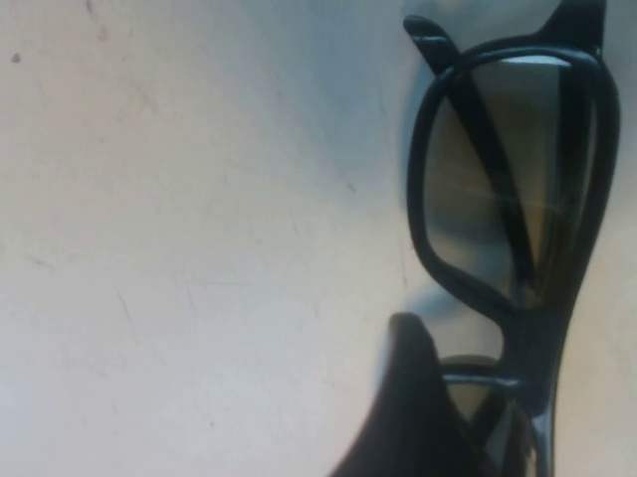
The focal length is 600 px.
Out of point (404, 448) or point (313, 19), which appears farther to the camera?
point (313, 19)

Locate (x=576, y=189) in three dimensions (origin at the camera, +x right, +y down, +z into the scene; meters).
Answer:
(0.066, -0.016, 0.153)

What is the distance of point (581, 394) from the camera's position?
0.597 ft

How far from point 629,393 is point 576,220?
6.2 centimetres

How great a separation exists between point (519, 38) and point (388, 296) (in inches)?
3.02

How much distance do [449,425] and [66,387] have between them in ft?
0.503

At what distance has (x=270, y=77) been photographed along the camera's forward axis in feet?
0.522

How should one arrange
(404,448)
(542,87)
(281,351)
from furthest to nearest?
(281,351)
(542,87)
(404,448)

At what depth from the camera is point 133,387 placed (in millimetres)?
191

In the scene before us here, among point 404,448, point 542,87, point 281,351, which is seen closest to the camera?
point 404,448

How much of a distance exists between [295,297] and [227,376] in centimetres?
3.4

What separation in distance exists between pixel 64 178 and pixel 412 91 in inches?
3.89

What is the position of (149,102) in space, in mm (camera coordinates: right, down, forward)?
(-45, -40, 163)

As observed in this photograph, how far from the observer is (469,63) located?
0.491ft

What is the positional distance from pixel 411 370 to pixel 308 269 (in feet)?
0.293

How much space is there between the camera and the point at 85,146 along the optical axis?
167 mm

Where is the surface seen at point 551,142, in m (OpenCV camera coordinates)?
(0.059, -0.027, 0.152)

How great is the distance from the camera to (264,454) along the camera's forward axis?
0.196 m

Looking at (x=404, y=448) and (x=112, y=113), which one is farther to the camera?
(x=112, y=113)

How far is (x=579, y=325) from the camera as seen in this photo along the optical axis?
175 millimetres

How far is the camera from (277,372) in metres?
0.186

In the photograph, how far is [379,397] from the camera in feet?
0.613

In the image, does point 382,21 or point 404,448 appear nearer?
point 404,448
